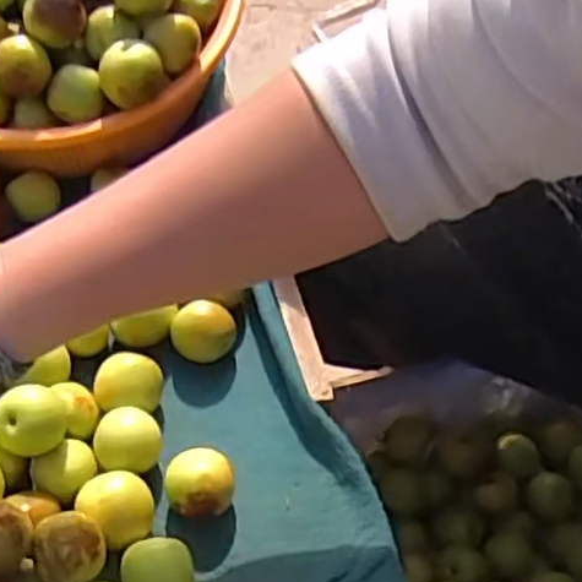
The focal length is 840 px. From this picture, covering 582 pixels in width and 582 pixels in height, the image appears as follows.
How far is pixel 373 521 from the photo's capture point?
0.449m

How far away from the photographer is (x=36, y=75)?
524 mm

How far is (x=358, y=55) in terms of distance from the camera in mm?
336

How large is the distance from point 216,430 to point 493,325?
17.7 centimetres

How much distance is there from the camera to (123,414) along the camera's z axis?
0.457 meters

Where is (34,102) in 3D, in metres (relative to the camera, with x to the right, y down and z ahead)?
(-0.165, -0.120, 0.533)

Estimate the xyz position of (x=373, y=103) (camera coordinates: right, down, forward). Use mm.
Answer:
(32, -73, 334)

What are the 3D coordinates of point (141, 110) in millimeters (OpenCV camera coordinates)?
(-96, -114, 533)

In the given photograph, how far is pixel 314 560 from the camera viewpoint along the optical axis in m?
0.440

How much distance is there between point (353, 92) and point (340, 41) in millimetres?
30

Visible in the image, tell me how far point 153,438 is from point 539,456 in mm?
358

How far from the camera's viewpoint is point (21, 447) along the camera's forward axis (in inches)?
16.69

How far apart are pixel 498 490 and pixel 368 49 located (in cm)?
43.4

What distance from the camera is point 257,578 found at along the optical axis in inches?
17.09

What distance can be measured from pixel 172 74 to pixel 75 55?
0.064 meters

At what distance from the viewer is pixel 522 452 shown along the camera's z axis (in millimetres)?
676

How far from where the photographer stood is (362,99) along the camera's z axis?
0.334 m

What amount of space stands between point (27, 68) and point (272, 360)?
0.238m
